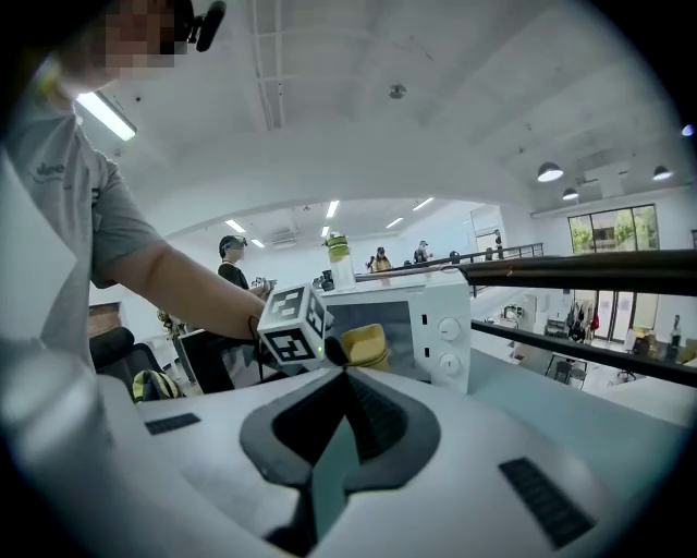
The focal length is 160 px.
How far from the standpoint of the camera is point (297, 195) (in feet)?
6.42

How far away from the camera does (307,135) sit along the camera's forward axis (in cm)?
182.6

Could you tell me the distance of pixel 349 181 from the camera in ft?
6.87

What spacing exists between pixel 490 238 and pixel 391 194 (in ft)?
12.33

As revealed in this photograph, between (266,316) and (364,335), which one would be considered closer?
(266,316)

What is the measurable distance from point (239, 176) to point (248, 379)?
2487 millimetres

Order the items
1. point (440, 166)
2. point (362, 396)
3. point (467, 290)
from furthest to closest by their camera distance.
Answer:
point (440, 166) → point (467, 290) → point (362, 396)

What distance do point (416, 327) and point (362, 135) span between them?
113.05 inches

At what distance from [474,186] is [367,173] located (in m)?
2.46

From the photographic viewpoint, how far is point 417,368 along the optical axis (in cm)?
36.3

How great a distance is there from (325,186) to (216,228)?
154.26 inches

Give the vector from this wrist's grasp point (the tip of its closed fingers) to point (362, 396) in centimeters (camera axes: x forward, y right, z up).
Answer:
(-1.5, 1.5, -1.7)

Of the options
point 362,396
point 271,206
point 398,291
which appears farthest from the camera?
point 271,206

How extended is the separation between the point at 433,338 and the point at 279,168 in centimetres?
250.1

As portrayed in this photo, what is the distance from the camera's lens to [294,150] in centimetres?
183.2

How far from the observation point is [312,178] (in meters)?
1.96

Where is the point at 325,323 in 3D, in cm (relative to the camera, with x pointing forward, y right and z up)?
(23.3, -3.5, -5.6)

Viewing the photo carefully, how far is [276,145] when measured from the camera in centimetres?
175.4

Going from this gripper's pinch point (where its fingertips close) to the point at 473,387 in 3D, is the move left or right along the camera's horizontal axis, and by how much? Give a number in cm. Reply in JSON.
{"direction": "right", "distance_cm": 29.7}

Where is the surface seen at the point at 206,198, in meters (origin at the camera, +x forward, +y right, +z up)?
(1.636, -1.900, 1.139)

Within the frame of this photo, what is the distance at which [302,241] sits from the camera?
5.67 metres

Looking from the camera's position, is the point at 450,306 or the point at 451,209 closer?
the point at 450,306

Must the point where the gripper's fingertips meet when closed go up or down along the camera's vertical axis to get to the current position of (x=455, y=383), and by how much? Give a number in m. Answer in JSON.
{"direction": "down", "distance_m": 0.155}

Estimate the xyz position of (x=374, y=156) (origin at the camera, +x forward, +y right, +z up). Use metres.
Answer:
(2.103, 0.376, 1.930)

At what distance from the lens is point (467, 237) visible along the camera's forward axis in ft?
14.35

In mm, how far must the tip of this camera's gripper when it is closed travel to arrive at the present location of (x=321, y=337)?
107

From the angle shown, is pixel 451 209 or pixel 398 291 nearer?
pixel 398 291
